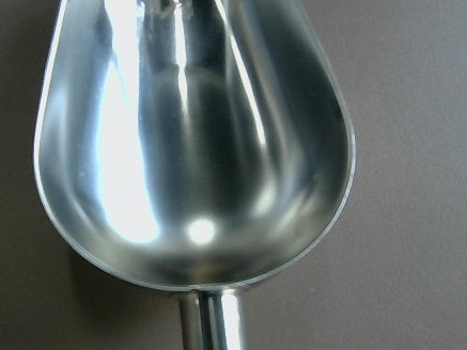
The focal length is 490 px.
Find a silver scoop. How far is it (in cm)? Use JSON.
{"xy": [195, 144], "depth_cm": 17.5}
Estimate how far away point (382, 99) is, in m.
0.195
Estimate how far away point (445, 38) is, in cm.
19.9
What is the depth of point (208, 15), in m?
0.181
